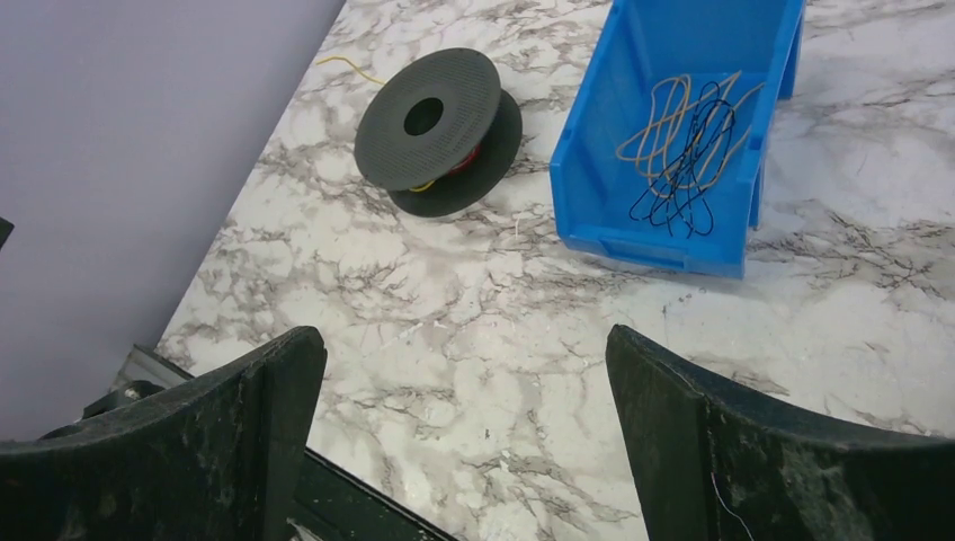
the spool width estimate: 17.7 centimetres
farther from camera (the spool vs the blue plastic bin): the spool
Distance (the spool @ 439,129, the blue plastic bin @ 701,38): 27.6 centimetres
